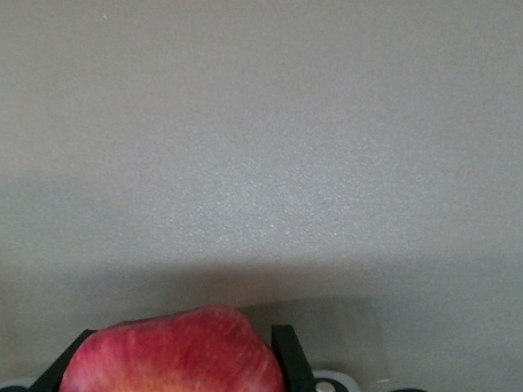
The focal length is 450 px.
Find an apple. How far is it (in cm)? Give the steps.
Location: (187, 379)
Edges: (63, 377), (281, 377)
Apparent span = 281 - 63 = 218 px
Real span ≈ 5.9 cm
Distance = focal length × real span / apparent span = 450 × 5.9 / 218 = 12.2 cm
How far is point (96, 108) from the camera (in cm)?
18.3
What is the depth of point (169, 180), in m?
0.176
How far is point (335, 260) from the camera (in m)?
0.166
